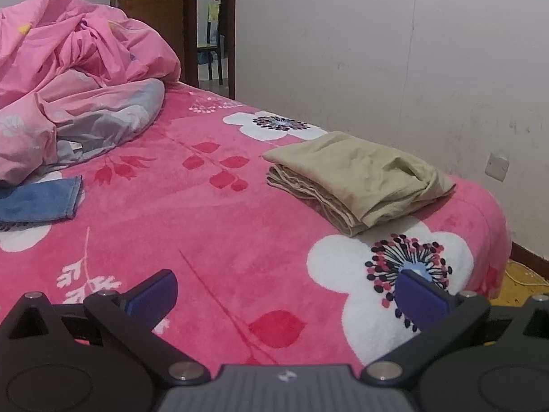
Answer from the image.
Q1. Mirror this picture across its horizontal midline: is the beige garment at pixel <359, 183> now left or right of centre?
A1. right

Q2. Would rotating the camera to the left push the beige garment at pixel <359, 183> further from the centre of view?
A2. yes

